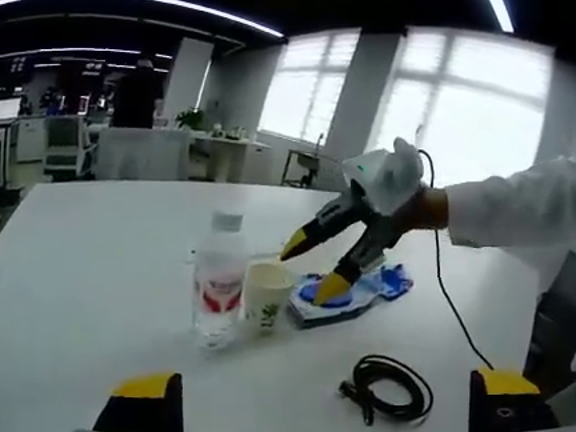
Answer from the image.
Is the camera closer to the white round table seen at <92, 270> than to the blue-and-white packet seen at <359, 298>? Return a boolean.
True

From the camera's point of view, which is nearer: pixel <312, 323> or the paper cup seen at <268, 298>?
The paper cup seen at <268, 298>

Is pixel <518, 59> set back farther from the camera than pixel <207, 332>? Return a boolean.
True

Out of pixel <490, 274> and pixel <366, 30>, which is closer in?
Pixel <490, 274>

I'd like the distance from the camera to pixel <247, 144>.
About 349.6 centimetres

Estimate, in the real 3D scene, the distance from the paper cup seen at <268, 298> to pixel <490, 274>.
About 100.3 centimetres

